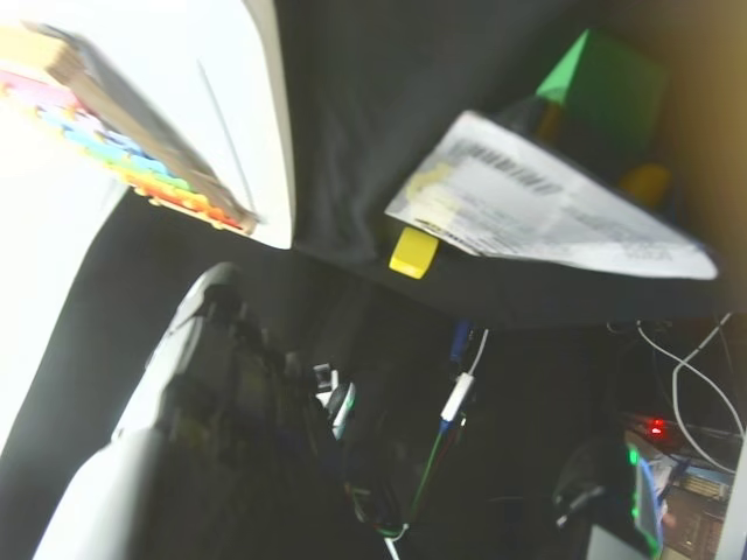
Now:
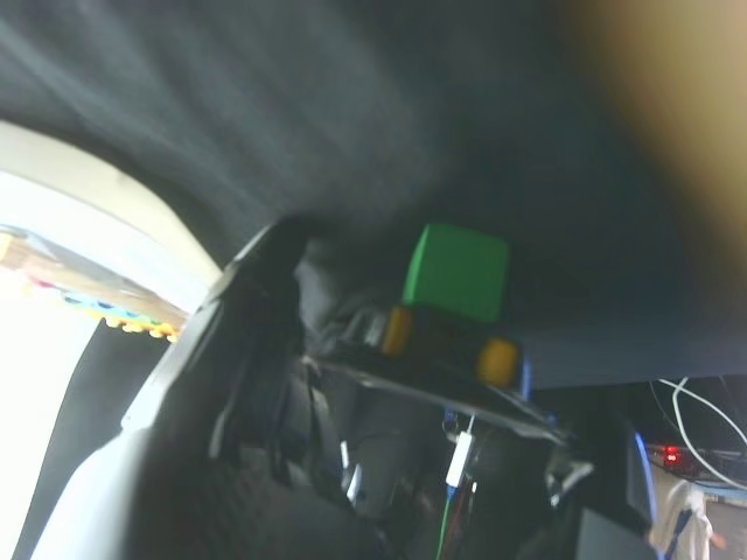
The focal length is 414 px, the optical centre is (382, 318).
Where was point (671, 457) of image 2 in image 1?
[656, 430]
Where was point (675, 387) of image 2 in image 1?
[678, 362]
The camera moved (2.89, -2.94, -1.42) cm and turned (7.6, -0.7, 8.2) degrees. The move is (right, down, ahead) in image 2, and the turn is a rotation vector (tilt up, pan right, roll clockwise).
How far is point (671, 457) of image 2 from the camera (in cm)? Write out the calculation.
Match in image 1: (656, 430)
Lens distortion: too large to triangulate
Depth ≈ 75.0 cm
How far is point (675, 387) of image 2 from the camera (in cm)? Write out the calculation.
Match in image 1: (678, 362)
Lens distortion: too large to triangulate
Depth ≈ 67.3 cm
